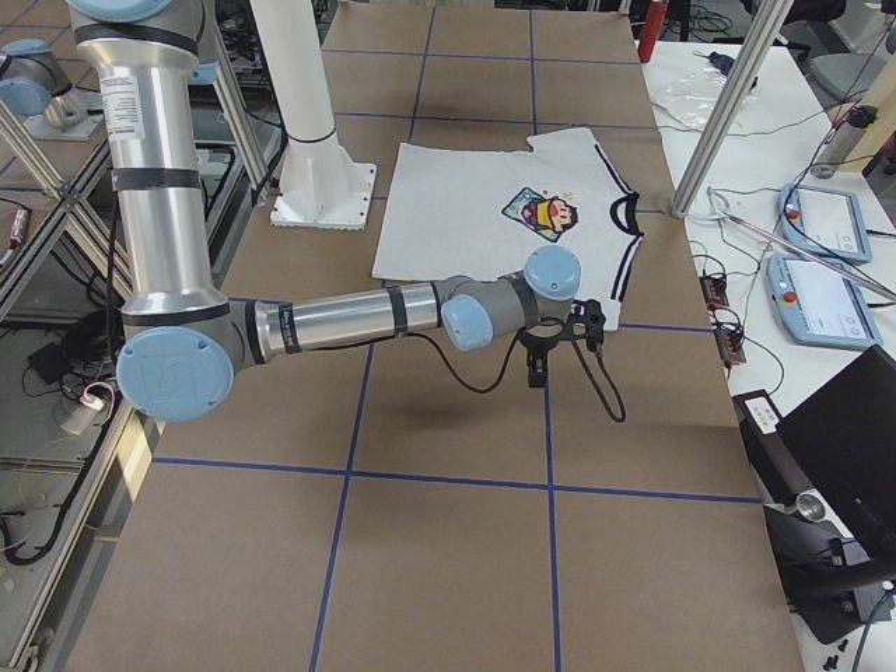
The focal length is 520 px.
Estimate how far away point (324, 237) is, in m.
1.395
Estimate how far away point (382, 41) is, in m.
2.001
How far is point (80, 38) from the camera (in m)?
0.519
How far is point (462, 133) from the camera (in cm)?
165.9
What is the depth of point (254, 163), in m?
1.379
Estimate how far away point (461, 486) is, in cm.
100.5
